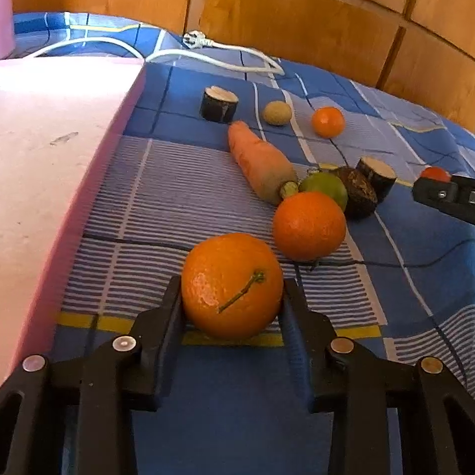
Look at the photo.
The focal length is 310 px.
Question: At a constant speed, which of the small orange at x=232, y=279 or the carrot would the camera reach later if heading straight for it?
Answer: the carrot

Question: If a fog effect that thickens with distance were added to this image, which of the carrot or the small orange at x=232, y=279 would stay more clearly visible?
Answer: the small orange

Question: Working up from the photo's lower edge, would the small orange at x=232, y=279 be met later than the carrot?
Answer: no

